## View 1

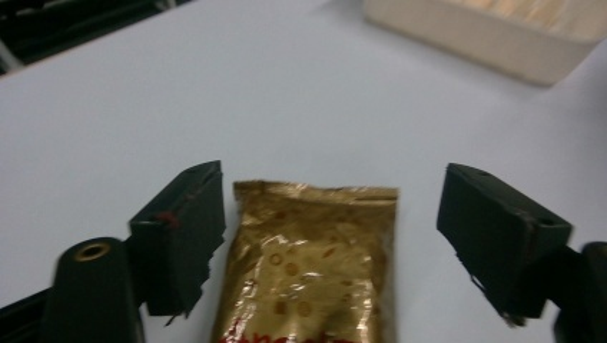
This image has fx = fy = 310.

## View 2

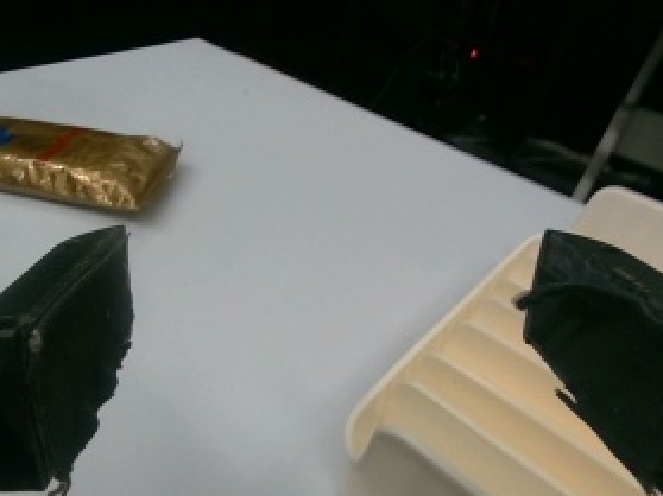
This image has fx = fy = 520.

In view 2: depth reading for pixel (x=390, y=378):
8.7 inches
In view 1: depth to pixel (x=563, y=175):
8.8 inches
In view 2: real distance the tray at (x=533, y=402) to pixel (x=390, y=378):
2.2 inches
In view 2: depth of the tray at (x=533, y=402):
8.6 inches
